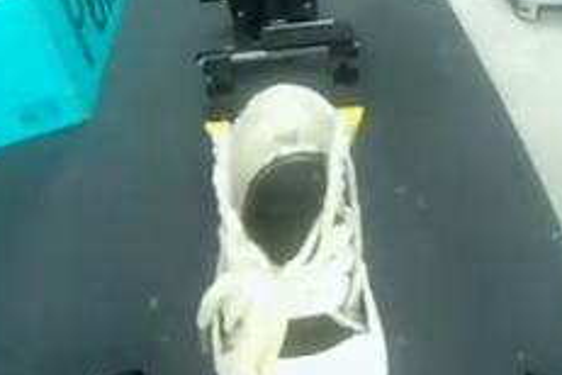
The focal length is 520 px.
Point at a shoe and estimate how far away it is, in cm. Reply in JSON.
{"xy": [285, 317], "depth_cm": 25.1}
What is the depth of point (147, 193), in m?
0.400
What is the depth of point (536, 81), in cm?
154.3
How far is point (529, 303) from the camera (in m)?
0.315
